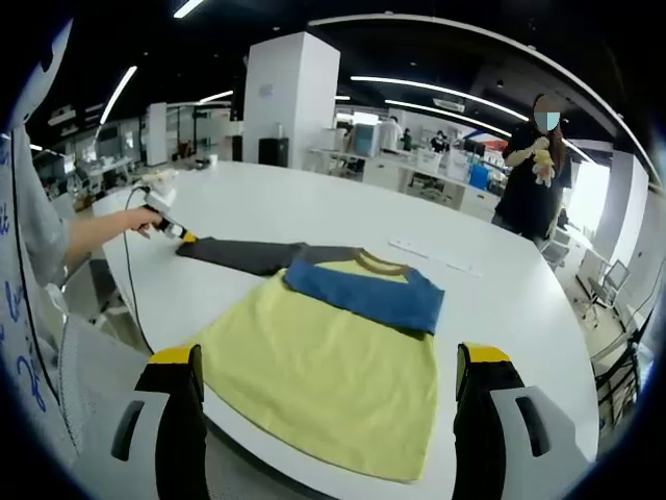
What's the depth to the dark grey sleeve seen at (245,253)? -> 49.8 centimeters
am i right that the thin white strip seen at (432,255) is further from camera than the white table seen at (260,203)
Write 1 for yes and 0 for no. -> 0
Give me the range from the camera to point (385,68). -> 333.7 centimeters
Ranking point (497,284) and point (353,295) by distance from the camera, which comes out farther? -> point (497,284)
